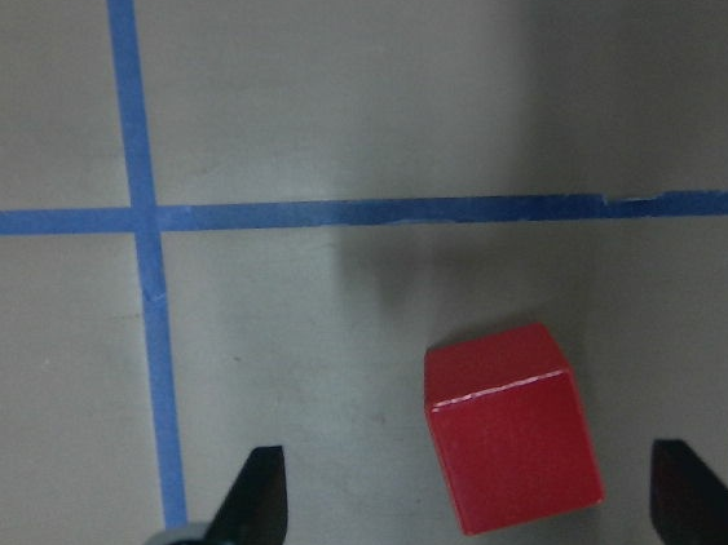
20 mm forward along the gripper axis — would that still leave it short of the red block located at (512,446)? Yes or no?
Yes.
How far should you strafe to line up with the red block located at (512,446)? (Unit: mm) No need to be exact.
My estimate is 18 mm right.
